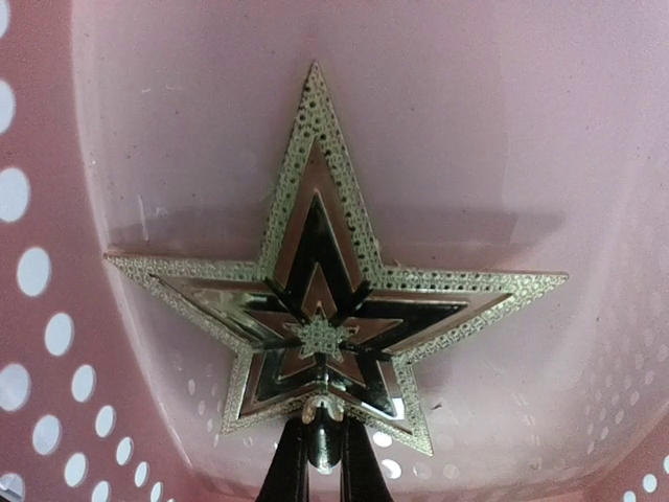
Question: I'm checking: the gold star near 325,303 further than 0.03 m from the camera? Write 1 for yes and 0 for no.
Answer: 1

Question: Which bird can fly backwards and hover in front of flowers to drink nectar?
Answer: The hummingbird can fly backwards and hover while drinking nectar.

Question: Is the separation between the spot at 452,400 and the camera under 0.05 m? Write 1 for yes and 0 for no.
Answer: 0

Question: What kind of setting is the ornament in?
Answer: It is inside a smooth pink container with round holes in its sides.

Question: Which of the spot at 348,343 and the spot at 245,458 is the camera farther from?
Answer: The spot at 245,458

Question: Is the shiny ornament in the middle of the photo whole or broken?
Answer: Whole

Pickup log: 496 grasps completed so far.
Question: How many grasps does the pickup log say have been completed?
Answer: 496 grasps

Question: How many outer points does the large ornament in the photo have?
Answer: Five points

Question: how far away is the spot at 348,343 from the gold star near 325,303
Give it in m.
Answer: Approx. 0.011 m

